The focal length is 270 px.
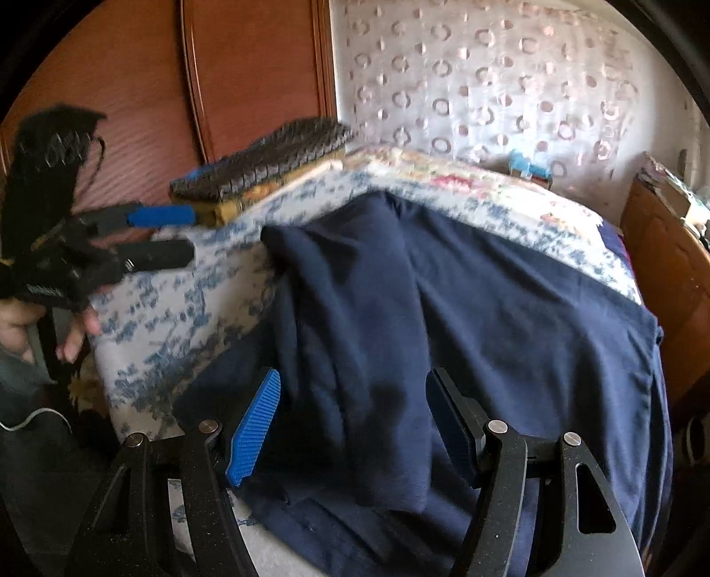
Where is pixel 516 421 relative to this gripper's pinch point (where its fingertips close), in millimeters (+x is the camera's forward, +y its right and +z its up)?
(0, 91, -29)

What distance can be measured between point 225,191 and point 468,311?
0.292 m

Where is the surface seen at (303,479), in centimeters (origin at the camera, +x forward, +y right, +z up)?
(11.6, -2.4, -8.5)

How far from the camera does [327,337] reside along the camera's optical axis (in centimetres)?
13.5

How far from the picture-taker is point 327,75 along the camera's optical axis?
3.228ft

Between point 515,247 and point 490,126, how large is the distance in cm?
194.2

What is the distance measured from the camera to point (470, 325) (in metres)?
0.177

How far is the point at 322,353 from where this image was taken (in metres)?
0.130

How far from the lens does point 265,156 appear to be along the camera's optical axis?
0.363 meters

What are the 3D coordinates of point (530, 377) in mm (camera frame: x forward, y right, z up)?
(146, 110, -45)

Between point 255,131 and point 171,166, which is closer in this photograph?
point 171,166

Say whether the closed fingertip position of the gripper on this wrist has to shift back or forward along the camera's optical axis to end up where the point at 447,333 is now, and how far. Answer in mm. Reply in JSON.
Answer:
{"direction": "forward", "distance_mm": 42}

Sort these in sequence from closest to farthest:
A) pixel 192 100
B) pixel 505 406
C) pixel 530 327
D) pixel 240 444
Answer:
pixel 240 444 < pixel 505 406 < pixel 530 327 < pixel 192 100

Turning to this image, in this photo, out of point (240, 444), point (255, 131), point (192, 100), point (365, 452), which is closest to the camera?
point (240, 444)

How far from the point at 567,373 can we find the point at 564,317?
4.8cm

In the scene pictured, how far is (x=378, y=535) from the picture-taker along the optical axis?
100 millimetres

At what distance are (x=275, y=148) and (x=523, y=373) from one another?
0.445 m

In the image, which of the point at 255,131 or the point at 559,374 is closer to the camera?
the point at 559,374

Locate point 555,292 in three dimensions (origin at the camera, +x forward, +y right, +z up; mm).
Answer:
(181, 161, 10)

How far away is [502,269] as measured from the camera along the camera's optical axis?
20.9 cm

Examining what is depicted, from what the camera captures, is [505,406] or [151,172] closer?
[505,406]

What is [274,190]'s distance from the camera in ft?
1.203

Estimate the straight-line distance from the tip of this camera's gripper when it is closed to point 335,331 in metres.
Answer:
0.026

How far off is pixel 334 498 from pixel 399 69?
7.538 ft

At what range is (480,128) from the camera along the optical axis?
1545 millimetres

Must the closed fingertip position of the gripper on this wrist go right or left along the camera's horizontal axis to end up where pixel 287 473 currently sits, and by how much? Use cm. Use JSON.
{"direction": "left", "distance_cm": 3.4}

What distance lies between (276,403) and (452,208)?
310 mm
